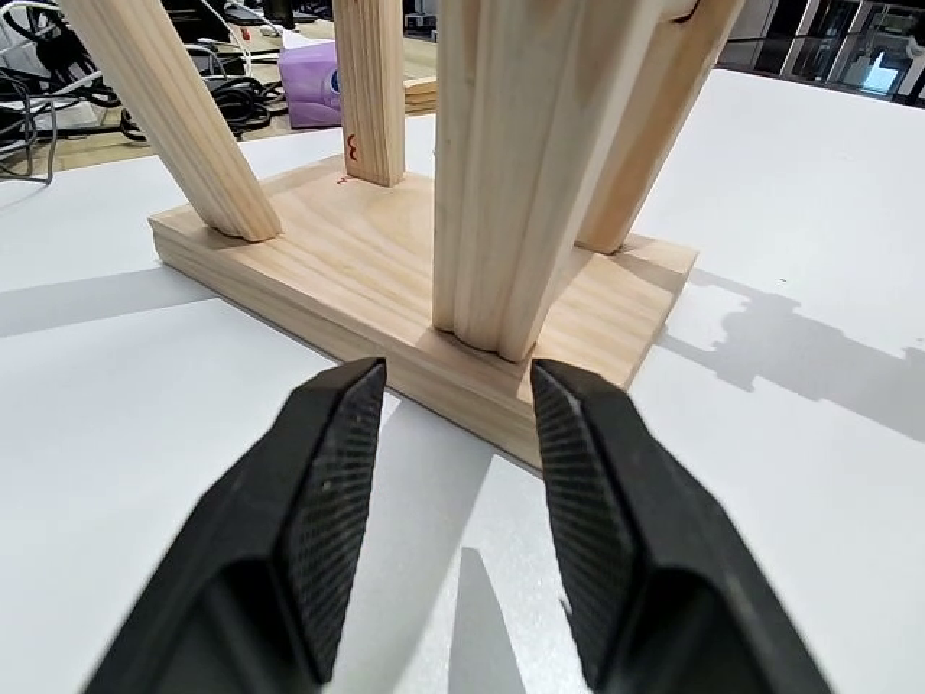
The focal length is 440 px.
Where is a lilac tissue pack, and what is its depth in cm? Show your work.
Pixel: (307, 65)
Edges: (306, 47), (313, 126)
Apparent size = sqrt((313 - 306)^2 + (126 - 47)^2) = 79 px
Actual size ≈ 7.8 cm
Depth = focal length * actual size / apparent size = 440 * 7.8 / 79 = 43.4 cm
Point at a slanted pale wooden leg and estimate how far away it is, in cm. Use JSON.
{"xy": [130, 36], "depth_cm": 15.2}
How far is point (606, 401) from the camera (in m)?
0.072
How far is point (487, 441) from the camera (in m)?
0.159
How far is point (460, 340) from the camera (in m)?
0.161
